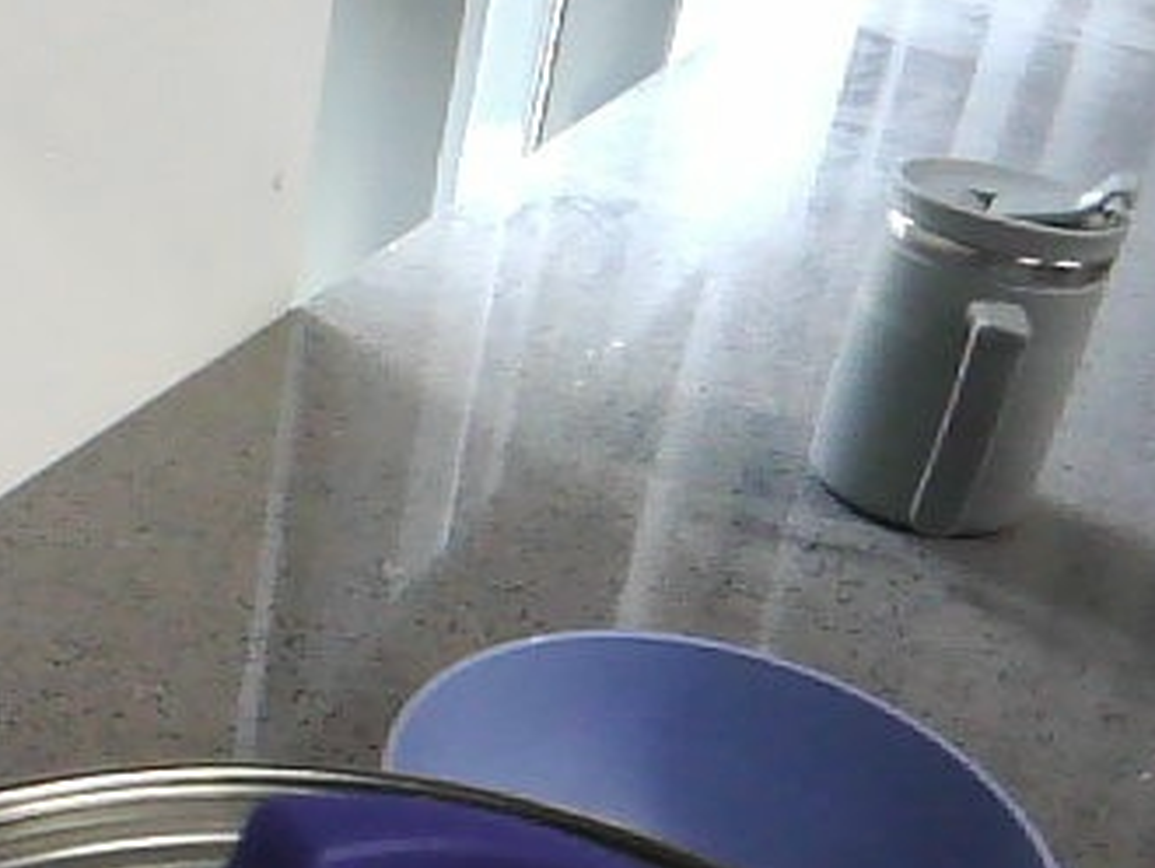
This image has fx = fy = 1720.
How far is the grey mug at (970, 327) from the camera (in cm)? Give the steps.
Real size ≈ 13.8 cm
Endpoints: (907, 525), (1021, 172)
Size in the image = √((1021 − 907)² + (525 − 172)²) = 371 px
Distance from the camera = focal length × real size / size in the image = 1720 × 13.8 / 371 = 64.0 cm
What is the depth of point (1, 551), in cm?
53.7
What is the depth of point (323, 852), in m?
0.099
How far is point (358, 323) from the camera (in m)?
0.744
